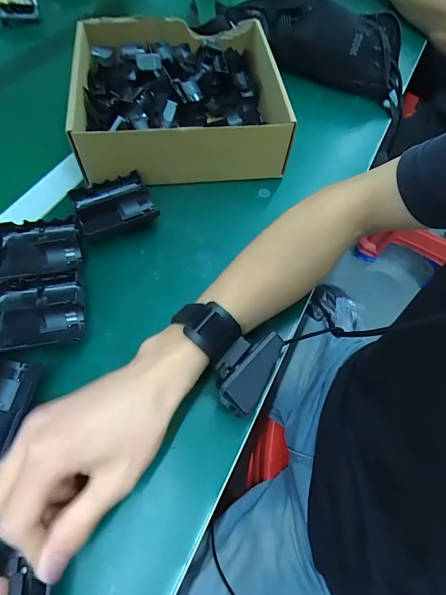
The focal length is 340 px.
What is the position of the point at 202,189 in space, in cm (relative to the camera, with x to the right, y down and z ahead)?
(-2.4, -12.8, 39.8)

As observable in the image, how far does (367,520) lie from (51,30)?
3.051 ft

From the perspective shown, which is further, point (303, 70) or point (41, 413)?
point (303, 70)

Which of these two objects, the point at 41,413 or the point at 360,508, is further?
the point at 360,508

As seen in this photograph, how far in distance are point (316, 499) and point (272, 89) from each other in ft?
1.78

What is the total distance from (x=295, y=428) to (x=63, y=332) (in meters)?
0.34

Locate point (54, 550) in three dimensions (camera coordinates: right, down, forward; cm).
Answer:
(-9.7, 14.5, 19.4)

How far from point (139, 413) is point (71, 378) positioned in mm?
111

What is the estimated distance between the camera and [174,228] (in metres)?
0.36

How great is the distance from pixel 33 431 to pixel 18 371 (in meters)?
0.09

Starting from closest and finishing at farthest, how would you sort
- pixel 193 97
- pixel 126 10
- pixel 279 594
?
pixel 279 594 → pixel 193 97 → pixel 126 10

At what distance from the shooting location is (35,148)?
32.92 inches

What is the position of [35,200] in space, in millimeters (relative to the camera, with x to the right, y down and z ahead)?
(-214, -111, 385)

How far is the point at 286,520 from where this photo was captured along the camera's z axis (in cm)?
42.3

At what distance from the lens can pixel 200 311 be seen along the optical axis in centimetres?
25.8

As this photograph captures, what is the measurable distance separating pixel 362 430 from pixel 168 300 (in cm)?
23.9

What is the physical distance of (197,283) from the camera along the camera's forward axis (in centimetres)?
34.3

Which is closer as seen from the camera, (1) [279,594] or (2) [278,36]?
(1) [279,594]

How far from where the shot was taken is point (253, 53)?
46.3 cm

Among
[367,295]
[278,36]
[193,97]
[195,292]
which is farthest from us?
[367,295]

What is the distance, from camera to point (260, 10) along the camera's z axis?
1.609 ft

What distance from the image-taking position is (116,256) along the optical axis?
0.34 m

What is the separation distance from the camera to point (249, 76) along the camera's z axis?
46.0 cm
